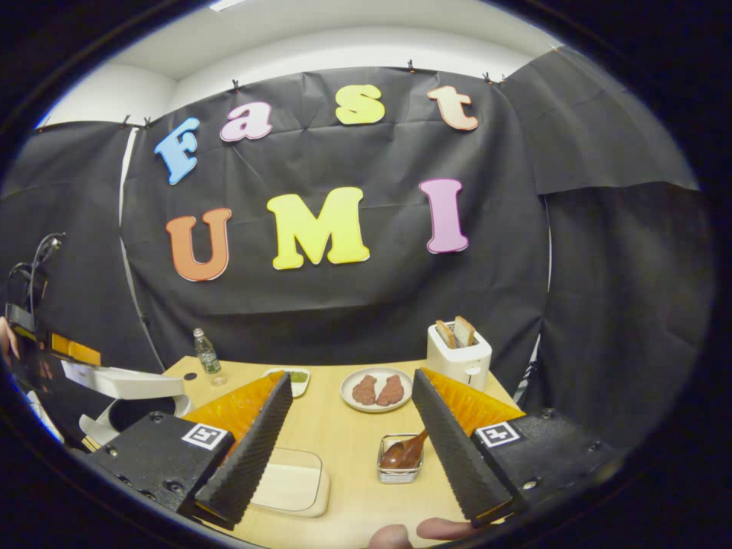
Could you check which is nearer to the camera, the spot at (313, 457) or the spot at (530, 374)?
The spot at (313, 457).
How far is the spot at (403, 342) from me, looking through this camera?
914 millimetres.
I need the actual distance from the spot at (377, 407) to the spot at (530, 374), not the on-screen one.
872 millimetres.
